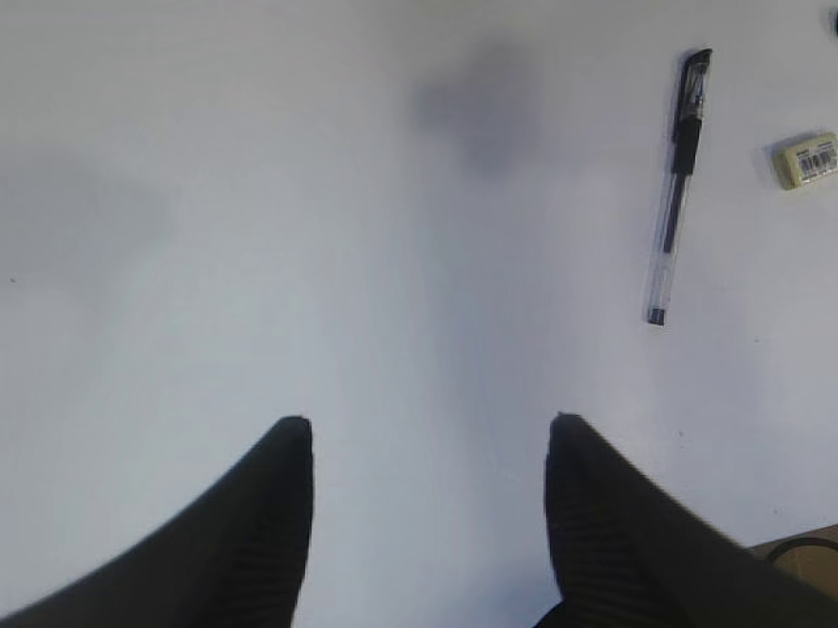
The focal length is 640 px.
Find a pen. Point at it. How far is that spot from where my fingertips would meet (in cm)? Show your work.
Where the fingertips would meet: pixel (431, 462), depth ≈ 12.0 cm
Pen: pixel (697, 66), depth ≈ 35.0 cm
Ahead = object depth - fingertip depth = 35.0 - 12.0 = 23.0 cm
Right of the fingertips ≈ 14.8 cm
Down from the fingertips ≈ -15.4 cm
Total distance = √(ahead² + right² + down²) = √(23.0² + 14.8² + (-15.4)²) = 31.4 cm
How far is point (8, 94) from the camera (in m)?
0.32
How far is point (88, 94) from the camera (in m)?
0.32
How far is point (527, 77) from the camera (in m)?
0.35
